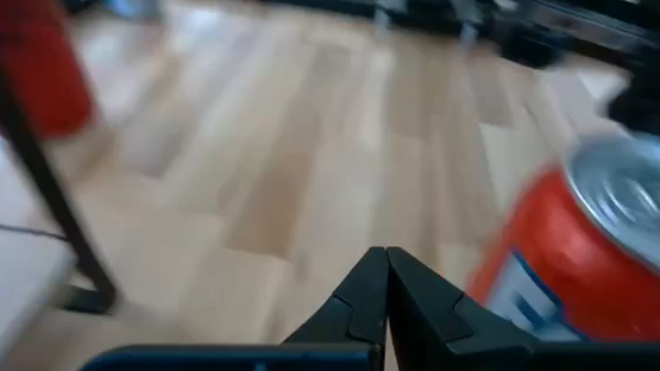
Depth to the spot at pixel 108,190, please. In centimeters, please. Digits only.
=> 24.4
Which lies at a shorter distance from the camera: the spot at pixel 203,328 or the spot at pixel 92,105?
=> spot at pixel 203,328
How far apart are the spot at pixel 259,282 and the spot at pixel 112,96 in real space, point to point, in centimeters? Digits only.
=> 21.7
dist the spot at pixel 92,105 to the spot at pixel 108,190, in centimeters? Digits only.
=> 8.0
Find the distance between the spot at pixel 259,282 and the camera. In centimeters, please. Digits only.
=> 20.4
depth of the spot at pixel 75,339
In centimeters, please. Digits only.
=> 17.6
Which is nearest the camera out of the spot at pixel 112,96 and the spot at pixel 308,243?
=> spot at pixel 308,243
